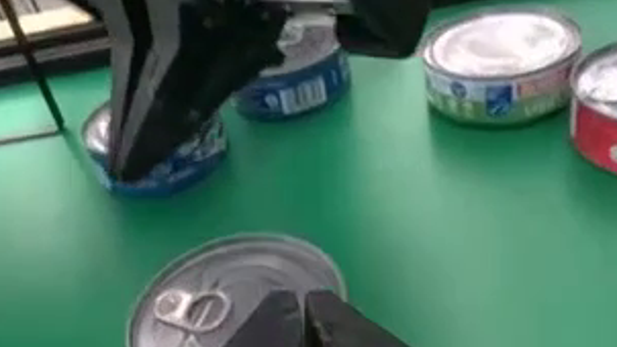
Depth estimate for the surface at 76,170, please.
16.6 in
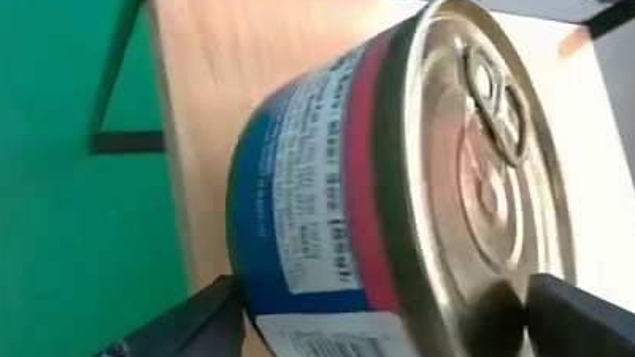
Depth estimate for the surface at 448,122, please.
3.8 in
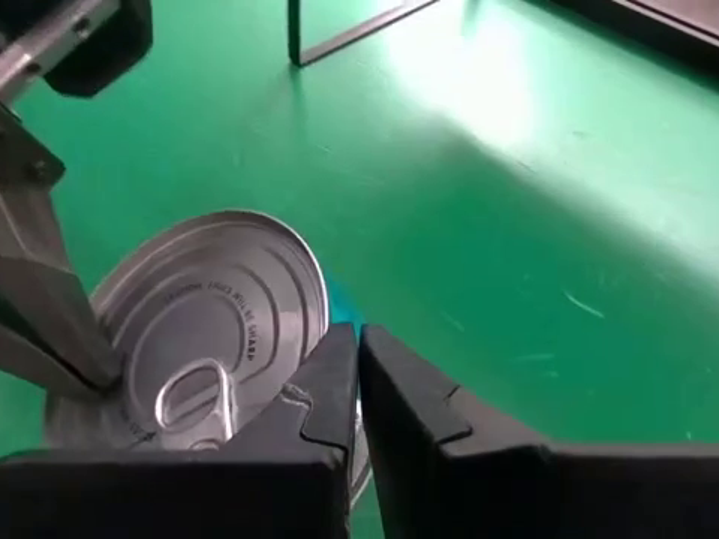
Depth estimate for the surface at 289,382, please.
3.0 in
